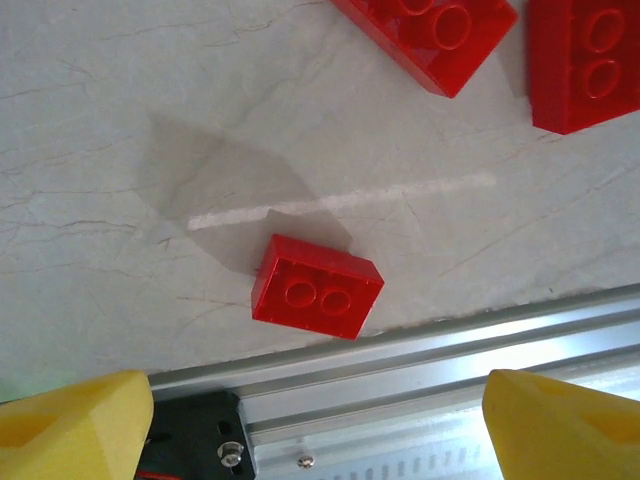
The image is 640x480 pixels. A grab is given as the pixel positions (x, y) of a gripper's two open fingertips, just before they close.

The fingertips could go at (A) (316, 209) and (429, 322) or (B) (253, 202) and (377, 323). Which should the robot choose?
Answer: B

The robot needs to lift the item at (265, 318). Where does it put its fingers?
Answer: [[292, 343], [341, 201]]

